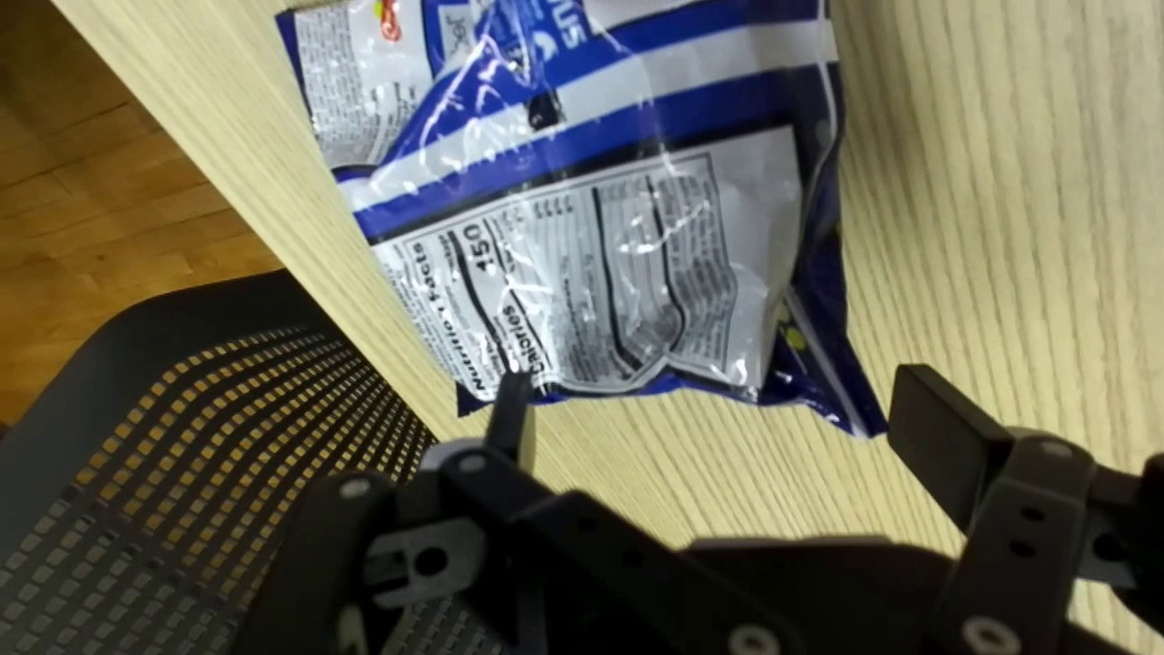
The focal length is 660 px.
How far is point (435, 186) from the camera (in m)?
0.161
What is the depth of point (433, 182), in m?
0.160
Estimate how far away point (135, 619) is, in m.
0.445
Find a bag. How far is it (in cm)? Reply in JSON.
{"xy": [596, 206], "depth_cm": 13.9}
